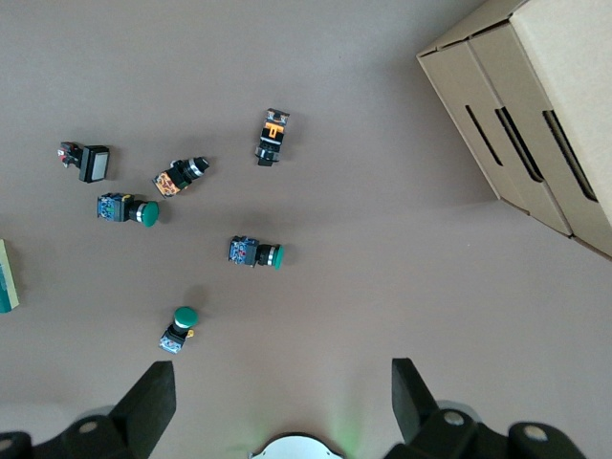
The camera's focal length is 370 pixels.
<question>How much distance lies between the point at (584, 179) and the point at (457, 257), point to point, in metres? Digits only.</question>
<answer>0.303</answer>
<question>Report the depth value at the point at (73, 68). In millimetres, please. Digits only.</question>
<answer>495</answer>
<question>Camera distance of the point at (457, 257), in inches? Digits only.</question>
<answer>22.8</answer>
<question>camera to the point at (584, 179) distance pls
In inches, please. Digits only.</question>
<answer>11.4</answer>
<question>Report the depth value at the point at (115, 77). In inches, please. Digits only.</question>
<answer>19.6</answer>
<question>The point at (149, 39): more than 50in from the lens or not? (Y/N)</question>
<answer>N</answer>
